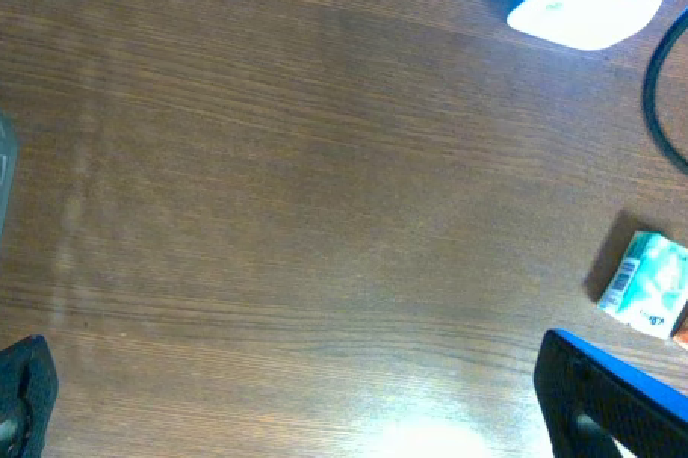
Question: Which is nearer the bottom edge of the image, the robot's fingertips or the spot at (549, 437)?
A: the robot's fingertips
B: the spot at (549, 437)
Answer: B

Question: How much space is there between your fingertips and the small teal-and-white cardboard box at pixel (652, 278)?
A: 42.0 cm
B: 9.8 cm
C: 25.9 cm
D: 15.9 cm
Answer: A

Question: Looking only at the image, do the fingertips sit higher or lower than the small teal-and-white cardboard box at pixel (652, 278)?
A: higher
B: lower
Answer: B

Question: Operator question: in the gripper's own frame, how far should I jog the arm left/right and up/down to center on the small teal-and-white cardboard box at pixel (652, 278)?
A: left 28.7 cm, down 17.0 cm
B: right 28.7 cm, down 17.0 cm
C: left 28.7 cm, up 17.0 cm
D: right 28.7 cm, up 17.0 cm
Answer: B

